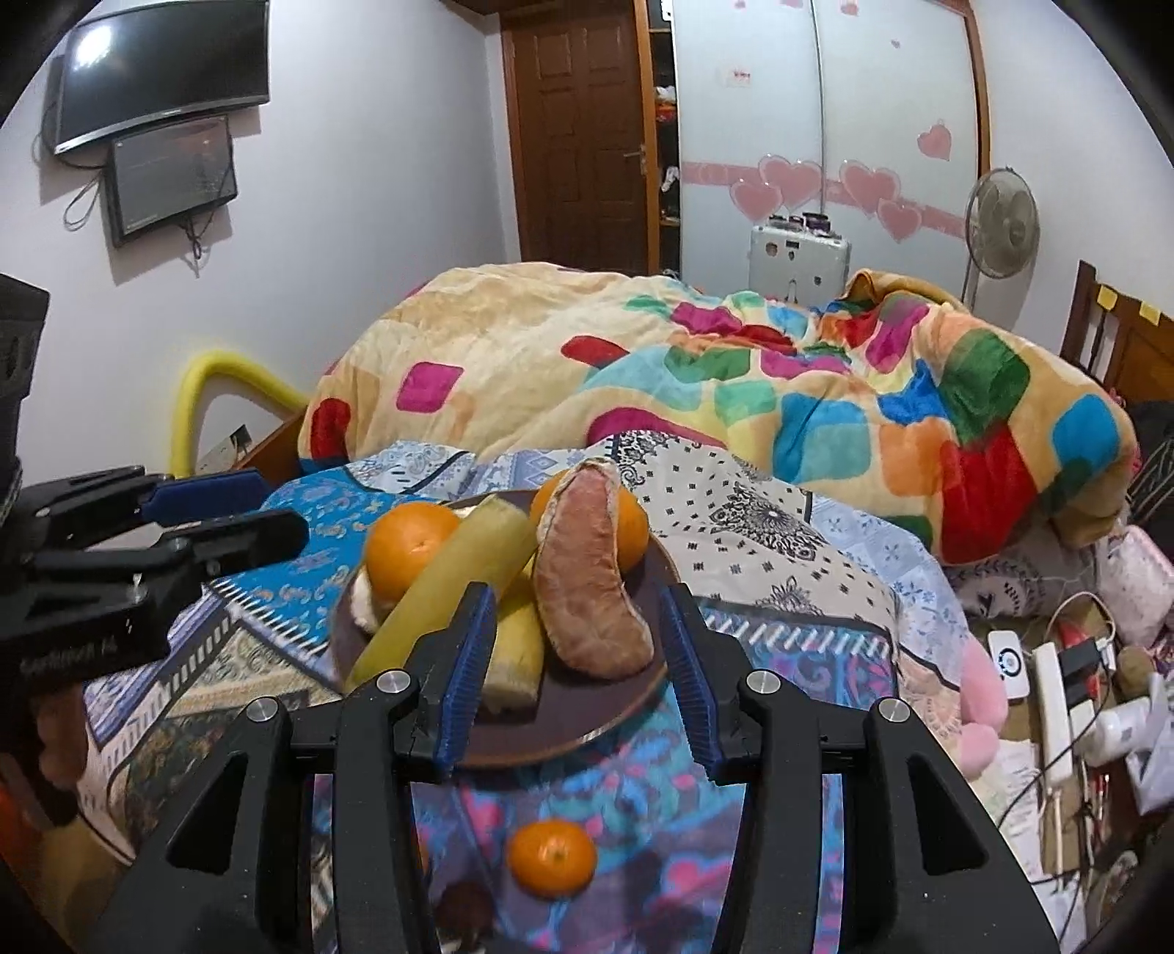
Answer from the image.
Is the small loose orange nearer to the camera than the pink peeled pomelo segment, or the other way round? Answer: Looks like the small loose orange.
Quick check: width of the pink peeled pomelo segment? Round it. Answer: About 4cm.
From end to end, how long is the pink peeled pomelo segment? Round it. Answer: I'd guess 10cm.
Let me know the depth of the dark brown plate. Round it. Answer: I'd estimate 17cm.
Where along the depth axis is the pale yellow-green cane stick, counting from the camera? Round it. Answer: Its depth is about 18cm.
